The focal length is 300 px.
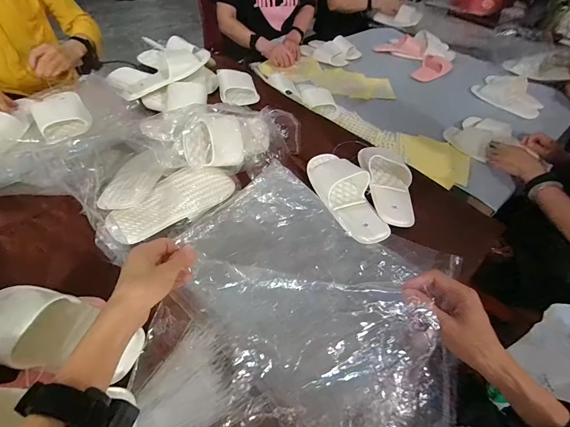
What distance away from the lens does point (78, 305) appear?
0.42 m

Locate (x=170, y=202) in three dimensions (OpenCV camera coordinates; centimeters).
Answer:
(-19.5, -1.8, 51.6)

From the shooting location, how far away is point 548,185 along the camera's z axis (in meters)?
0.73

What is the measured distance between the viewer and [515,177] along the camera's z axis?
82.1cm

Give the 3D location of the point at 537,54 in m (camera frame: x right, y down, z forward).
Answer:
(1.172, -0.740, 1.420)

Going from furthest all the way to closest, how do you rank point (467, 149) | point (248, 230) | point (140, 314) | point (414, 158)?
1. point (467, 149)
2. point (414, 158)
3. point (248, 230)
4. point (140, 314)

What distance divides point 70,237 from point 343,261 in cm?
46.7

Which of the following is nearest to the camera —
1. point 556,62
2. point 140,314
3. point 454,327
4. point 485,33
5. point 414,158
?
point 140,314

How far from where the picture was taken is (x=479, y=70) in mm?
1290

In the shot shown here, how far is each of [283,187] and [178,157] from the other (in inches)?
7.70

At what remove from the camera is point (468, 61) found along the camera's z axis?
1330 millimetres

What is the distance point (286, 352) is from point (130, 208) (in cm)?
32.5

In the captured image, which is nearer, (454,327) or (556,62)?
(454,327)

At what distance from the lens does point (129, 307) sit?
0.29 metres

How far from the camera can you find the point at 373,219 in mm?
563

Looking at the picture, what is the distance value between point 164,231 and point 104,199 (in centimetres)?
11.4

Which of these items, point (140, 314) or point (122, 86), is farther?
point (122, 86)

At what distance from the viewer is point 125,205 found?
1.594 feet

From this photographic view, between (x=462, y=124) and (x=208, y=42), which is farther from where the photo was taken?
(x=208, y=42)

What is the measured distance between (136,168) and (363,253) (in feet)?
1.47

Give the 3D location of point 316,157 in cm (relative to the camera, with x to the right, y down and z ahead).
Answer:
(6.8, -12.3, 67.0)

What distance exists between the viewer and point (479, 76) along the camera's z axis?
4.278 feet

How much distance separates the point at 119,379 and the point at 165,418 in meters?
0.07
